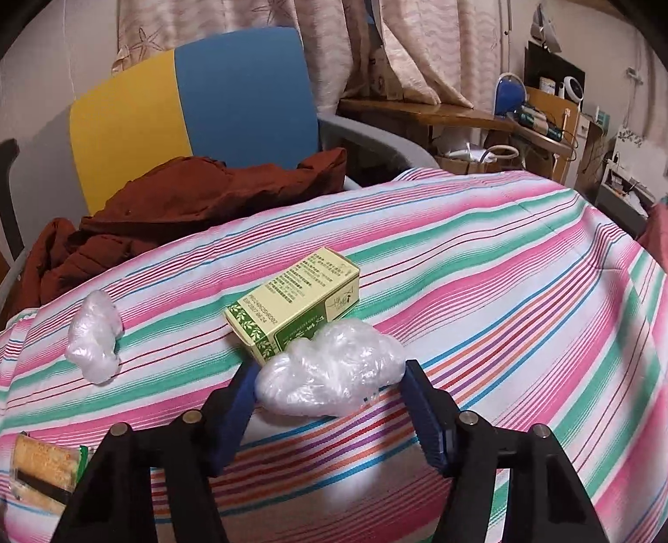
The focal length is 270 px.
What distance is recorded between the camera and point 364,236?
218mm

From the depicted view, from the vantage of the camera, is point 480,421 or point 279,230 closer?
point 480,421

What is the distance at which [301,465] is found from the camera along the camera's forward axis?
3.78 inches

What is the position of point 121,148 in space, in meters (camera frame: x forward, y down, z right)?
(0.512, -0.361, -0.588)

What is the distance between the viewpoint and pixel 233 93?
58.6 cm

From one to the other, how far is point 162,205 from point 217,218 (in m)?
0.104

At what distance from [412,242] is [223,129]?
666 millimetres

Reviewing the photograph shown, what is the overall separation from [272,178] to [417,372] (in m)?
0.342

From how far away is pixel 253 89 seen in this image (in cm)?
60.5

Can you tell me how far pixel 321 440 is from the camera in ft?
0.345

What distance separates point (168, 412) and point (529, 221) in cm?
35.7

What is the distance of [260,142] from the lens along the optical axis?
0.681 meters

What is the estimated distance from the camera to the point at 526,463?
48 millimetres

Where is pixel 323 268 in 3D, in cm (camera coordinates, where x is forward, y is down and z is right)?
(14.7, -0.2, -0.6)

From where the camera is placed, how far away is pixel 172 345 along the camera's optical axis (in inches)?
5.81

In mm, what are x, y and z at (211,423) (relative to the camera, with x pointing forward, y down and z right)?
(71, 49, -40)

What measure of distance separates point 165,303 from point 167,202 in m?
0.203

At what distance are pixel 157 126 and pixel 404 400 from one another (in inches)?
31.97

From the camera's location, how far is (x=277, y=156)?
720 millimetres

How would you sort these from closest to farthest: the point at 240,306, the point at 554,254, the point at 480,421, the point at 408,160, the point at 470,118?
the point at 480,421, the point at 240,306, the point at 554,254, the point at 408,160, the point at 470,118

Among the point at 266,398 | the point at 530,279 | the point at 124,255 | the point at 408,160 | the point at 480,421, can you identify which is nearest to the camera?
the point at 480,421

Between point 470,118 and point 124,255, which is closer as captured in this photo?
point 124,255

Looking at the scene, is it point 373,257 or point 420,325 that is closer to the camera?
point 420,325
